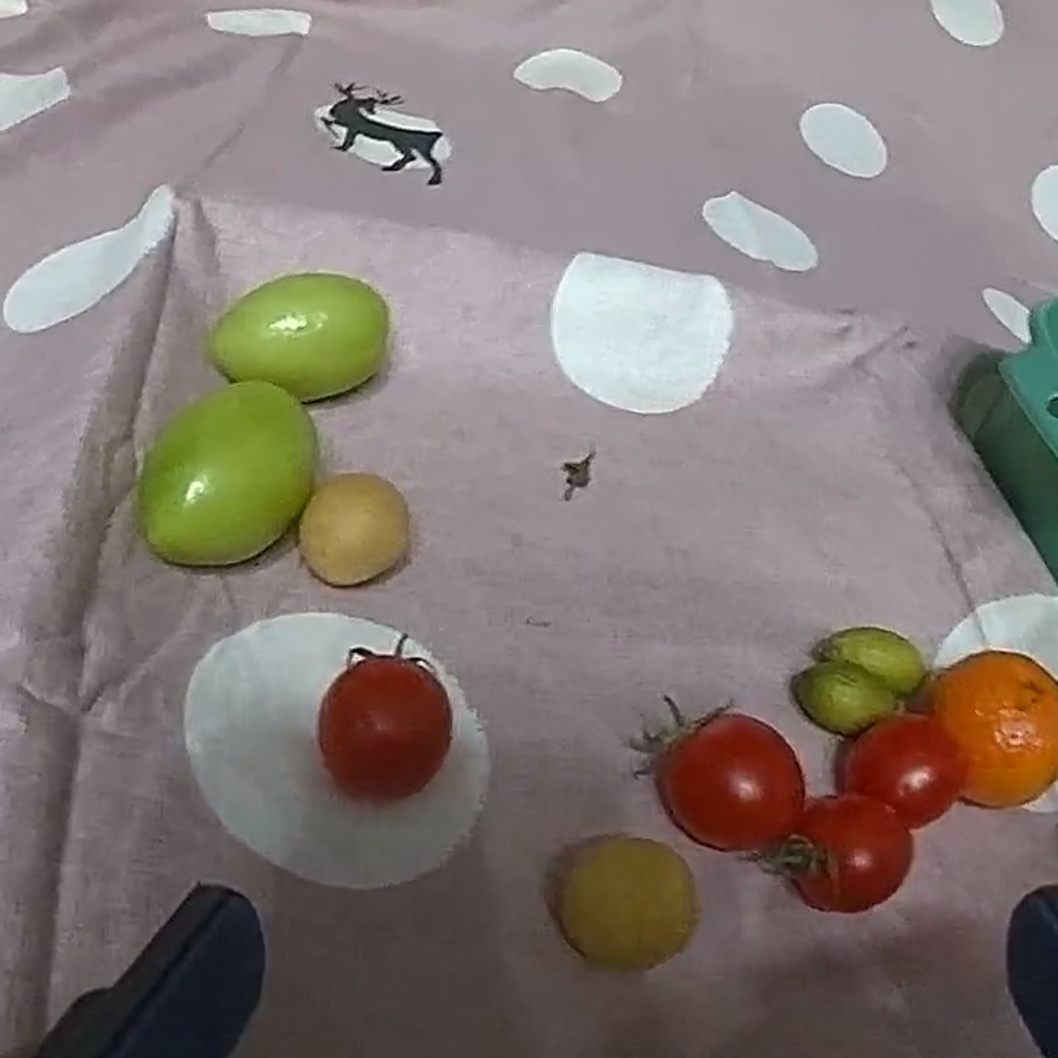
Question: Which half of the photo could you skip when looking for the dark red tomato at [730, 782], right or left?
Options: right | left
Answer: left

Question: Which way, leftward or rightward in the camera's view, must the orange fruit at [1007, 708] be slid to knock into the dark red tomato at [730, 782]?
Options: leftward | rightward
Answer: leftward

